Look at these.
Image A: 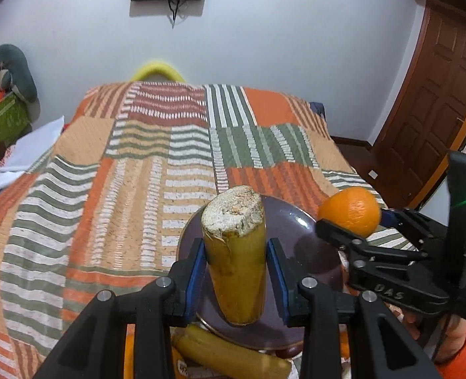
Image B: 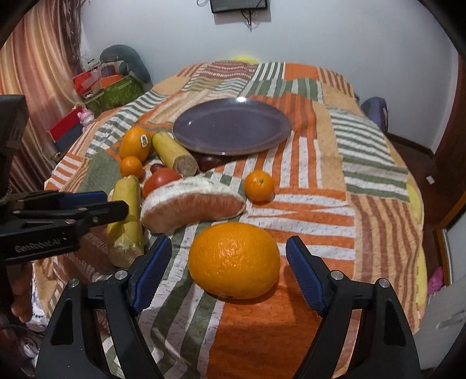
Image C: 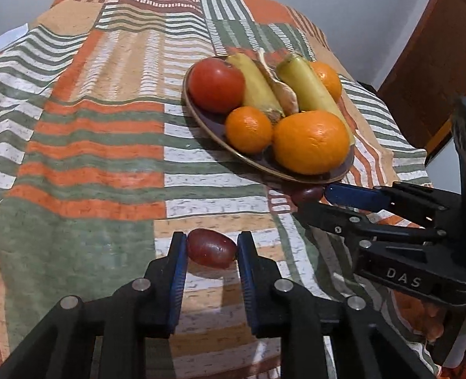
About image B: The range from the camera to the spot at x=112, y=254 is 5.1 in.
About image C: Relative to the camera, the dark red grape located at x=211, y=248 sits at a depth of 4.4 in.
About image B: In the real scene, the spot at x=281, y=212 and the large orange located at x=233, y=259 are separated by 3.9 in, point to point.
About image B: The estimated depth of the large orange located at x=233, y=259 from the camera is 4.1 in.
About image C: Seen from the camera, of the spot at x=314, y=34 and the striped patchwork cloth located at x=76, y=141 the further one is the spot at x=314, y=34.
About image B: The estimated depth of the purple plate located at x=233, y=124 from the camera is 11.6 in.
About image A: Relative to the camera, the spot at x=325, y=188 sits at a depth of 13.5 in.
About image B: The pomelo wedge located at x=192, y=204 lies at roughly 6.1 in from the camera.
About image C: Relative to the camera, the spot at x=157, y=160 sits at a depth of 6.9 in.
